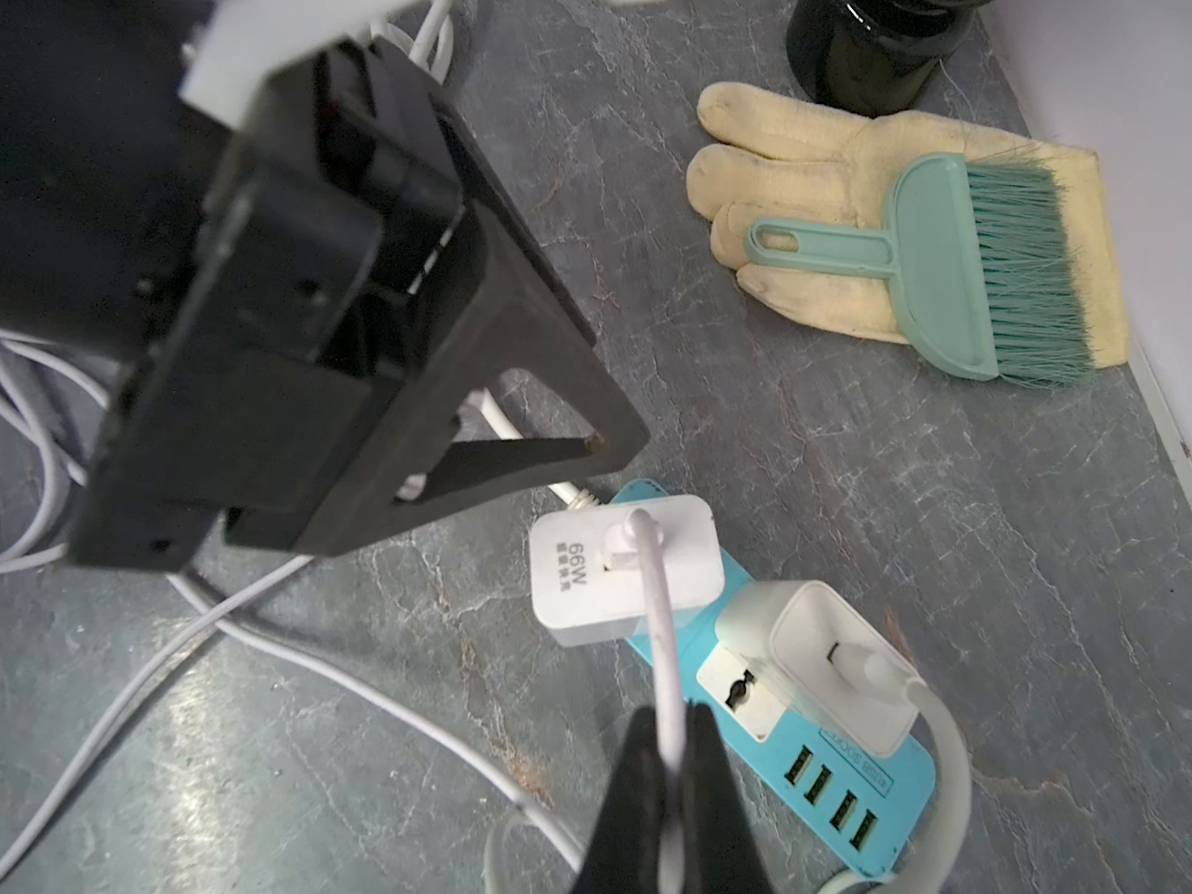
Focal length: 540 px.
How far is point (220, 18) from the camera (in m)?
0.065
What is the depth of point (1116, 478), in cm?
28.0
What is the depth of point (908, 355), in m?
0.278
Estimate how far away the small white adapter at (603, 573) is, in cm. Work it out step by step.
True span ≈ 4.7 cm
Edges: (531, 583), (721, 558)
Apparent span = √((721 − 531)² + (583 − 558)²) = 192 px
Distance from the camera = focal length × true span ÷ apparent span = 540 × 4.7 ÷ 192 = 13.2 cm
